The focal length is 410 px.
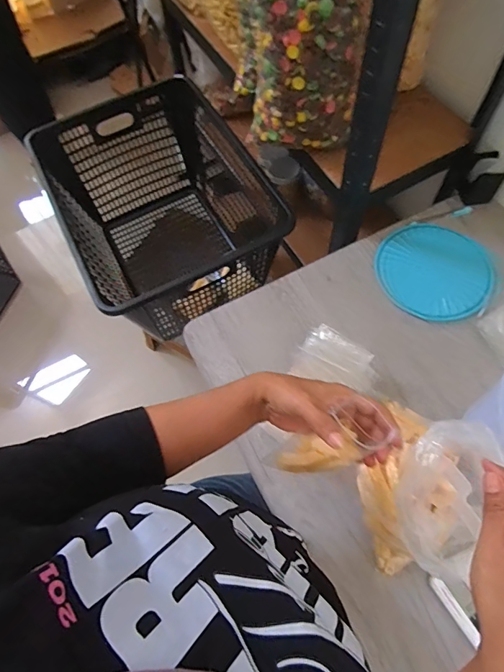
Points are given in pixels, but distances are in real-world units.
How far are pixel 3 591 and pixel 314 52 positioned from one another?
0.710 meters

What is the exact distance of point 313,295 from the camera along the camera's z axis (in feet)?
2.560

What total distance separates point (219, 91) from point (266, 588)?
1400 mm

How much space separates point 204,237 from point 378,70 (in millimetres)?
743

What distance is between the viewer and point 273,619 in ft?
0.829

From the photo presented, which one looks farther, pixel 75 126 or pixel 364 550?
pixel 75 126

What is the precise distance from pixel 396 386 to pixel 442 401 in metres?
0.074

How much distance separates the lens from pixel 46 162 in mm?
1017

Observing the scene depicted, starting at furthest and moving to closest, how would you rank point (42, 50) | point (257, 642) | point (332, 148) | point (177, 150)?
point (42, 50) > point (177, 150) > point (332, 148) > point (257, 642)

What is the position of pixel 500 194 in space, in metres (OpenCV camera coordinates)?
(0.504, -0.286, 0.832)

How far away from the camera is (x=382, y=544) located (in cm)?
58.1

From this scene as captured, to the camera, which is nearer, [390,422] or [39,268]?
[390,422]

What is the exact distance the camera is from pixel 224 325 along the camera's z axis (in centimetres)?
76.3

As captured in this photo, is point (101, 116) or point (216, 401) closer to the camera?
point (216, 401)

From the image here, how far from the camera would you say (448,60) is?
2.547ft

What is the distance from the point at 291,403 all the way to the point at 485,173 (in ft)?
2.231

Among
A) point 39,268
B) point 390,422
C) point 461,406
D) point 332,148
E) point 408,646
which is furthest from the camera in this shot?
point 39,268

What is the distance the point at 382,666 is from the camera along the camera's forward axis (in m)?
0.560

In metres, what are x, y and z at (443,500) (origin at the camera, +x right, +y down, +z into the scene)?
(0.264, 0.226, 0.565)

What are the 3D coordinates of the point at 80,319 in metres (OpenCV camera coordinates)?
(-0.791, -0.075, 1.893)

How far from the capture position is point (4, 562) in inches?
7.73

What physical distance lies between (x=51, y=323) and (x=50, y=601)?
6.138ft

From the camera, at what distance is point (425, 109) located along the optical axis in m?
0.840
